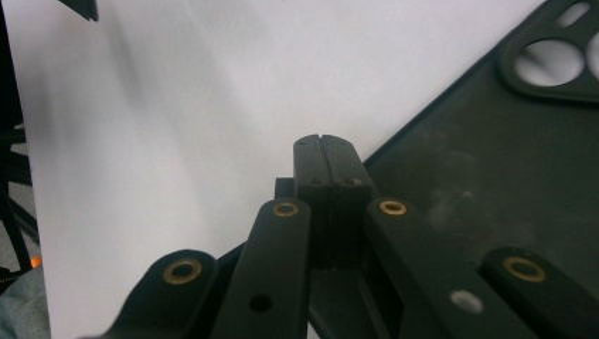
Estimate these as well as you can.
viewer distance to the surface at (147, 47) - 0.188 m
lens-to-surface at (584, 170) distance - 0.088 m
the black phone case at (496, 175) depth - 0.095 m
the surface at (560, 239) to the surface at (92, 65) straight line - 0.255 m
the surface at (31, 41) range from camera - 0.238 m
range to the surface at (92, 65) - 0.202 m
